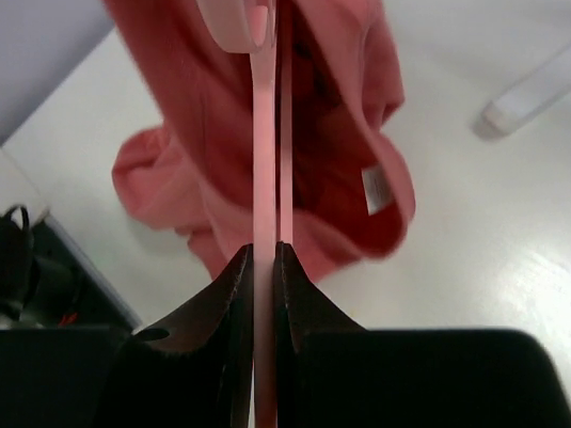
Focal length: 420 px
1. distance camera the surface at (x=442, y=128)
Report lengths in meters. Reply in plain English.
Maybe 0.409 m.
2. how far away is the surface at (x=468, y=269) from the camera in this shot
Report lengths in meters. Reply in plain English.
Depth: 0.360 m.
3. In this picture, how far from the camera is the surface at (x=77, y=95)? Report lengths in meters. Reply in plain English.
0.568 m, roughly.
